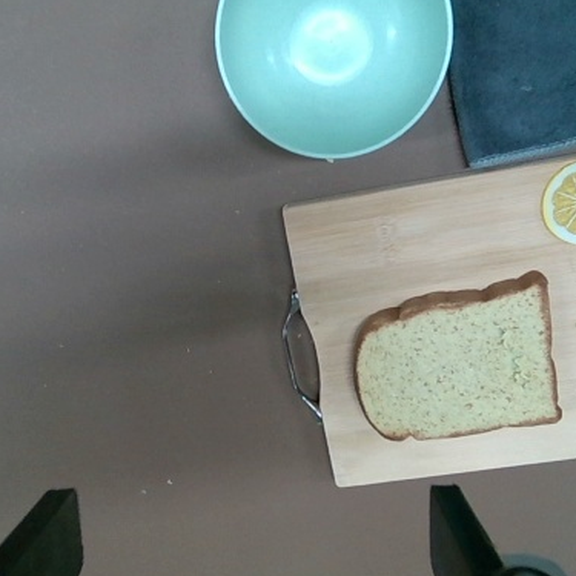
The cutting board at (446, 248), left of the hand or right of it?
right

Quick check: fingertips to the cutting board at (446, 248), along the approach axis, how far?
about 0.258 meters

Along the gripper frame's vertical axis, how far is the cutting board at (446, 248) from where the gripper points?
up 0.052 meters

